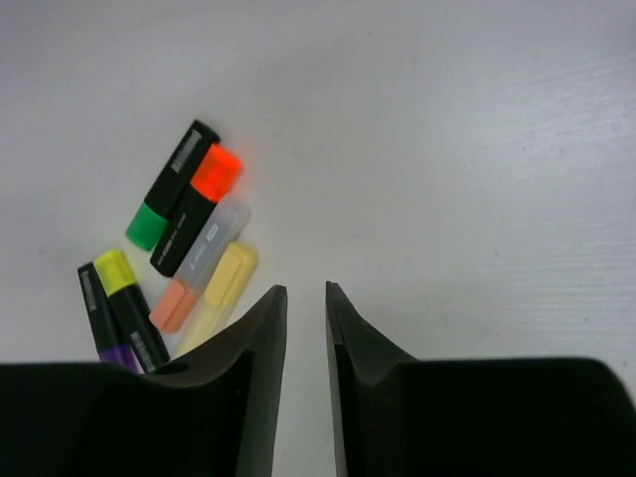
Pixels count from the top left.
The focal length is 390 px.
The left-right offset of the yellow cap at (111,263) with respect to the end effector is 15.7 cm left.
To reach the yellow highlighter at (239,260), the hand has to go left.
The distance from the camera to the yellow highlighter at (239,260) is 26.2 cm.
